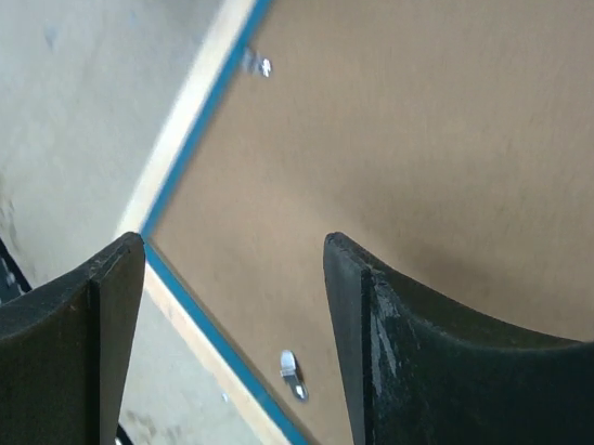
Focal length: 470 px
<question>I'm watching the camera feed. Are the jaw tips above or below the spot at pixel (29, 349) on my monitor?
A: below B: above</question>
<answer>B</answer>
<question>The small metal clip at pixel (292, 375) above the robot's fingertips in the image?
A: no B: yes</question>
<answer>A</answer>
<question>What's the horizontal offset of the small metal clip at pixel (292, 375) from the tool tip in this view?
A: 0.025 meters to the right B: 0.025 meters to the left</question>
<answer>A</answer>
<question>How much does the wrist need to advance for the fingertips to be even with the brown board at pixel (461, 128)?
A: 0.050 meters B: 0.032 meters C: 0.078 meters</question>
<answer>B</answer>
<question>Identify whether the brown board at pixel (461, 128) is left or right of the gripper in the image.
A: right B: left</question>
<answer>A</answer>
